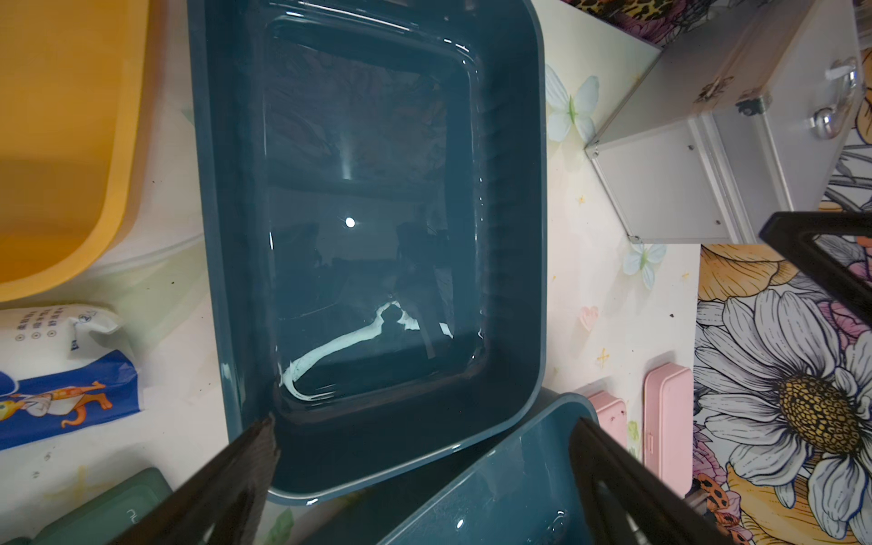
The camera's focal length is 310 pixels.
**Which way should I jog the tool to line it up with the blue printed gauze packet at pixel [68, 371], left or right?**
left

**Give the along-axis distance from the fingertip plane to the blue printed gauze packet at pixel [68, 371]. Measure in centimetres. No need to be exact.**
roughly 7 centimetres

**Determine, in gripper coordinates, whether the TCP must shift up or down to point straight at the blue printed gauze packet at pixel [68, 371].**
down

